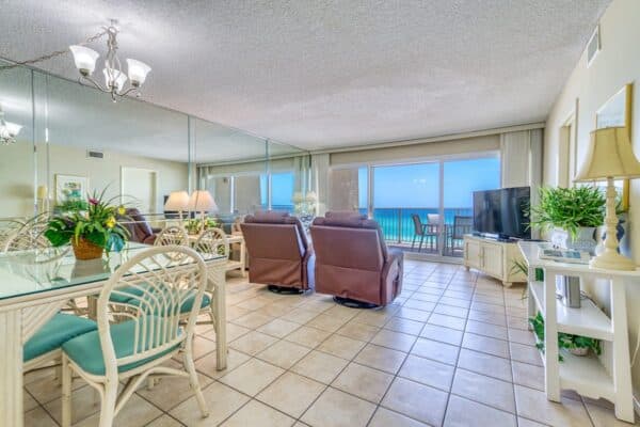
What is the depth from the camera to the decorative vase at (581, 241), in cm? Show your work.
Edge pixels: (566, 242), (596, 242)
Physical span across the line of sight ≈ 20.2 cm
Span in the image = 596 − 566 = 30 px
Focal length ≈ 290 px
Depth = focal length × physical span ÷ span in the image = 290 × 20.2 ÷ 30 = 195.3 cm
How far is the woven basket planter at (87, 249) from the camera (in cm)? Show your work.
Edge pixels: (72, 249), (103, 249)
Physical span across the line of sight ≈ 18.1 cm
Span in the image = 103 − 72 = 31 px
Depth = focal length × physical span ÷ span in the image = 290 × 18.1 ÷ 31 = 169.3 cm
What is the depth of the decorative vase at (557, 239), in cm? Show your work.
Edge pixels: (559, 228), (559, 248)
Physical span across the line of sight ≈ 14.9 cm
Span in the image = 248 − 228 = 20 px
Depth = focal length × physical span ÷ span in the image = 290 × 14.9 ÷ 20 = 216.1 cm
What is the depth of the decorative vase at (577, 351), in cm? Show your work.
Edge pixels: (569, 351), (589, 351)
Physical span across the line of sight ≈ 12.5 cm
Span in the image = 589 − 569 = 20 px
Depth = focal length × physical span ÷ span in the image = 290 × 12.5 ÷ 20 = 181.2 cm
